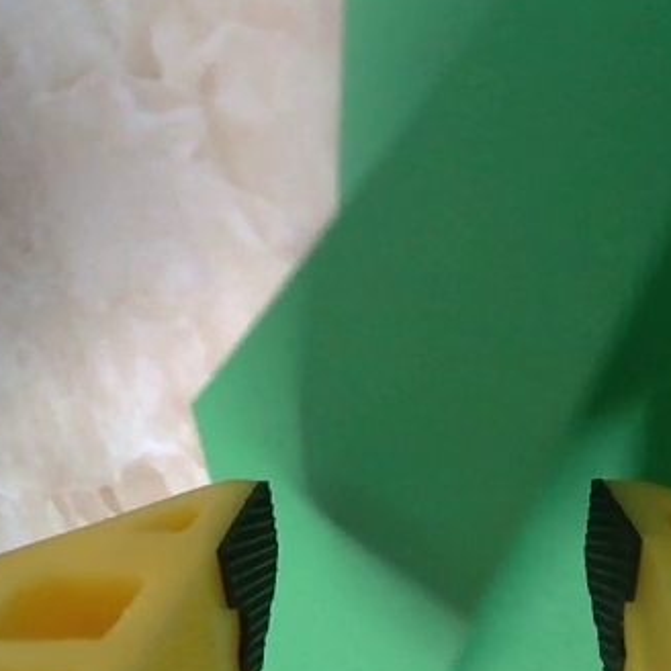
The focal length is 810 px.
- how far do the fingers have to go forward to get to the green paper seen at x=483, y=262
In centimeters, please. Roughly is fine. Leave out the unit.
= 2
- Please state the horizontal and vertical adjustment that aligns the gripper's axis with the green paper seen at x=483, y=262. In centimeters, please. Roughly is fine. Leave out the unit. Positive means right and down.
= [1, -2]
